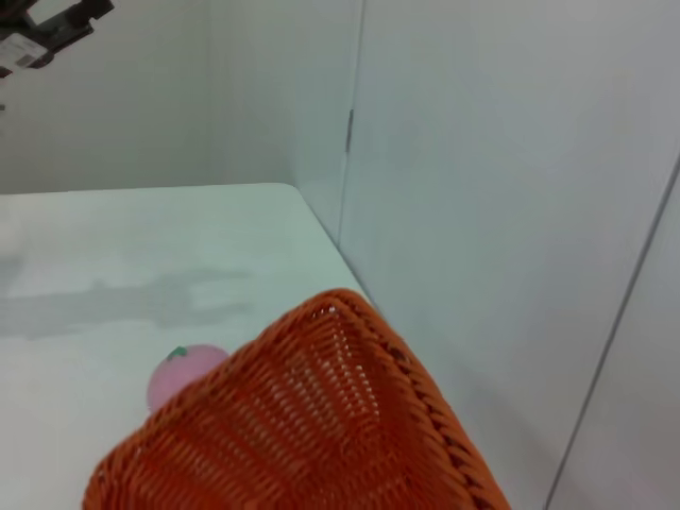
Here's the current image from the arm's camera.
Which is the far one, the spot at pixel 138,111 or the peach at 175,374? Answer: The spot at pixel 138,111 is farther.
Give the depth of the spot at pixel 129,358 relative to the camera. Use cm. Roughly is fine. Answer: It's roughly 56 centimeters from the lens.
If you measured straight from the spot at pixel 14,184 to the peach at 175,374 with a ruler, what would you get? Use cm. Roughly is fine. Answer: I get 85 centimeters.
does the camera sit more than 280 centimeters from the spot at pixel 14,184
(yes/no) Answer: No.
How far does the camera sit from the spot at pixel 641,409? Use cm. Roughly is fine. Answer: 33 centimeters from the camera.
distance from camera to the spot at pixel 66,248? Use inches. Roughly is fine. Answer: It's 27 inches away.
